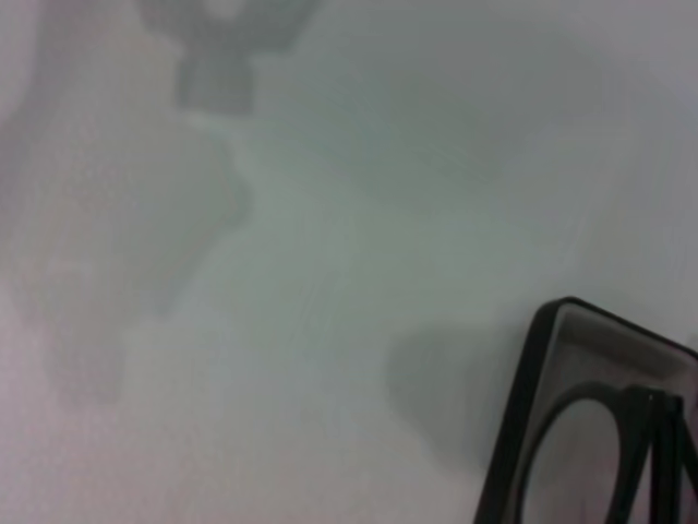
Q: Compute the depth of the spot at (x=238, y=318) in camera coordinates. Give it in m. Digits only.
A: 0.236
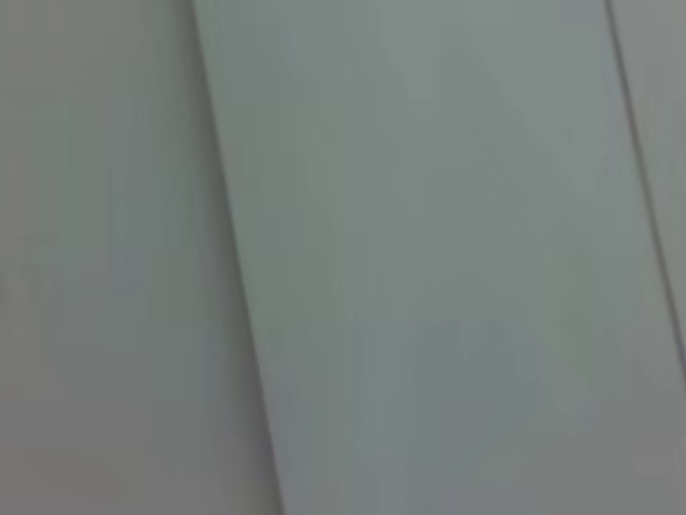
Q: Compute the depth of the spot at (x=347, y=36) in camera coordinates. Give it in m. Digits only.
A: 0.811
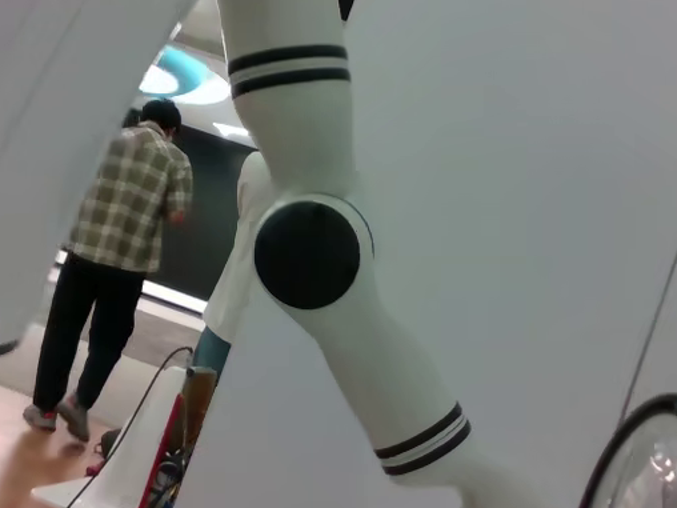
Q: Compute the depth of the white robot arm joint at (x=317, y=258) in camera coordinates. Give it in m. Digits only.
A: 0.399
